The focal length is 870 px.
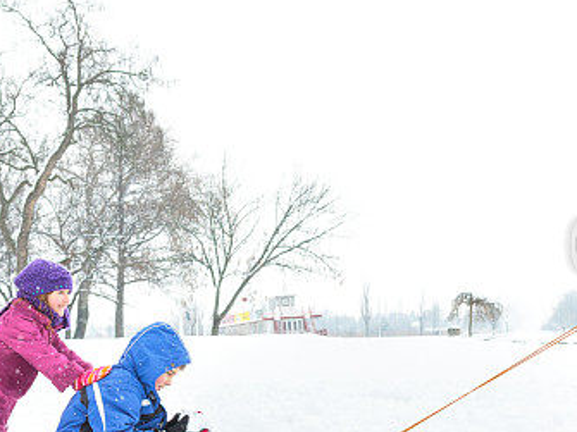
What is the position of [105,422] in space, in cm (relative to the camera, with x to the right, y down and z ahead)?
(-91, 103, 428)

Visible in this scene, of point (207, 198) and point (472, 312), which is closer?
point (472, 312)

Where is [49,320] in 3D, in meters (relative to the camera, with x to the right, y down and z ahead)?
(-1.28, 0.56, 4.61)

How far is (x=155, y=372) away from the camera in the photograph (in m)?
4.34

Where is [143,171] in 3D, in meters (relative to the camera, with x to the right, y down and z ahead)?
(-4.32, -1.33, 25.90)

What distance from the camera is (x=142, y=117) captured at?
77.1 ft

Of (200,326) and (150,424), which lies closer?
(150,424)

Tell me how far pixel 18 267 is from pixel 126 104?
5152mm

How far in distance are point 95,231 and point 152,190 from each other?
213cm

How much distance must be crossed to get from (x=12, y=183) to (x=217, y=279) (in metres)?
11.7

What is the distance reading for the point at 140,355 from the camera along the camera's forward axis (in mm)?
4361

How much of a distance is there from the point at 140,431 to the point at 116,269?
23006mm

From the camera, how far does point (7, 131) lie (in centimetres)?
2327

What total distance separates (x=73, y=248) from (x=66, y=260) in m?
0.44

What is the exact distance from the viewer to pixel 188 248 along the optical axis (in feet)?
93.5

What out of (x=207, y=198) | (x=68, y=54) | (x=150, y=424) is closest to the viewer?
(x=150, y=424)

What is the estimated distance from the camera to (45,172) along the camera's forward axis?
2264cm

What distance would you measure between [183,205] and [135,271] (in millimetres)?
2635

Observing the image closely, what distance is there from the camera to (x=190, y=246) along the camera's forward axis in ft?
95.2

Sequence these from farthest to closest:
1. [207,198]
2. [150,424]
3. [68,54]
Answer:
[207,198] > [68,54] > [150,424]

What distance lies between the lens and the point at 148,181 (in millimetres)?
26545

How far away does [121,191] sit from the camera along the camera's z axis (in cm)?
2614

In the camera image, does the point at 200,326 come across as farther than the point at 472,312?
Yes
